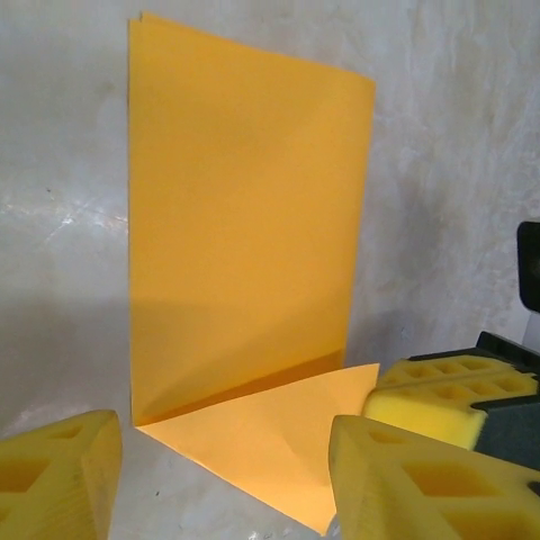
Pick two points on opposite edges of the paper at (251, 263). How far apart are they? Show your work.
Real size ≈ 14.8 cm
Endpoints: (249, 47), (255, 495)
Size in the image = √((255 − 249)² + (495 − 47)²) = 448 px
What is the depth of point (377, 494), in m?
0.068
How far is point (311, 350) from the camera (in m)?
0.180
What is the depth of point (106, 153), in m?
0.098
